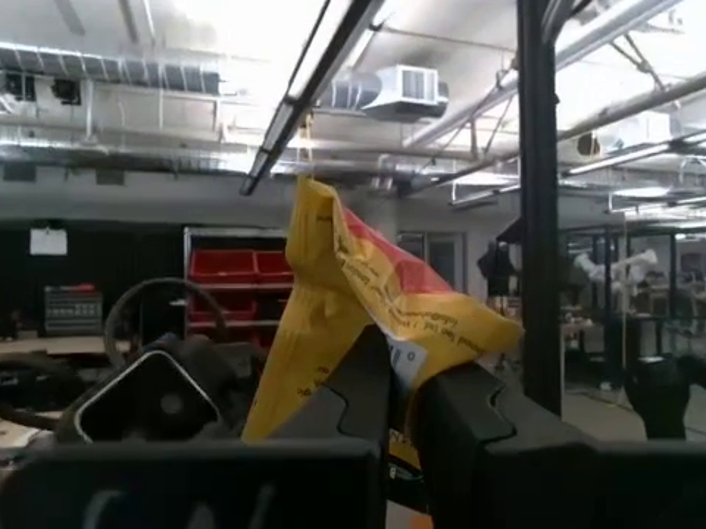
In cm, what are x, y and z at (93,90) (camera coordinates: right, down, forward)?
(-217.3, -145.9, 398.2)

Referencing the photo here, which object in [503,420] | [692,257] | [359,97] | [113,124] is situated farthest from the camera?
[692,257]

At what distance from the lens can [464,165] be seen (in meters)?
5.27

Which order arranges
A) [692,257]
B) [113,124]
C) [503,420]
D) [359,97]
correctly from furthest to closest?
[692,257] > [113,124] > [359,97] > [503,420]

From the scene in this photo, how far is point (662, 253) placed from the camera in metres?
4.83

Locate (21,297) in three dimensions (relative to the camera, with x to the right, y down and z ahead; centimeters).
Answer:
(-282.7, 28.3, 404.1)

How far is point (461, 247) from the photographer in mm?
5366

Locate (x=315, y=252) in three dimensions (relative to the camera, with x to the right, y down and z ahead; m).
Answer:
(-0.008, -0.003, 0.104)

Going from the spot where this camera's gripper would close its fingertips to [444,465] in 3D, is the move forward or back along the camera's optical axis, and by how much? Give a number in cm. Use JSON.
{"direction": "back", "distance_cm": 3.6}

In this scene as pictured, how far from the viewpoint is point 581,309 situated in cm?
506.6

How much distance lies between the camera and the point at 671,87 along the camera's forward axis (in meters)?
3.53

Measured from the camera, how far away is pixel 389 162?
521.3 centimetres

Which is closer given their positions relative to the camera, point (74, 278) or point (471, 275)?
point (74, 278)

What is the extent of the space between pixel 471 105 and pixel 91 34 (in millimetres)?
3105

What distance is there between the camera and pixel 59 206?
14.678 ft

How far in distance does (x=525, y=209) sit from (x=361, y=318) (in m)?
0.52

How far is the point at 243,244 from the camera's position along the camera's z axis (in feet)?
14.93

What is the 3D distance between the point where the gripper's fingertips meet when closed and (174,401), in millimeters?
133

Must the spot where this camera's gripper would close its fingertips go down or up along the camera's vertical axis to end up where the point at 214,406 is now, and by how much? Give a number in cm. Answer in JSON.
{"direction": "down", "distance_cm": 4.3}

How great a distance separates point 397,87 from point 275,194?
6.290 ft

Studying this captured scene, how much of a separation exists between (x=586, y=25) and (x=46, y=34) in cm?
361.6

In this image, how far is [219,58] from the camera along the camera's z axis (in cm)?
352.6

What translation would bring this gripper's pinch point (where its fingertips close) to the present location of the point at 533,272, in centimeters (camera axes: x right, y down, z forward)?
(20.3, -1.0, 45.4)

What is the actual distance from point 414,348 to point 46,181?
5.33 metres

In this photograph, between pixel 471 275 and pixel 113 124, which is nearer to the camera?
pixel 113 124

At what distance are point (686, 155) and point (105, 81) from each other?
5384 millimetres

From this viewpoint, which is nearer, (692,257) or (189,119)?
(189,119)
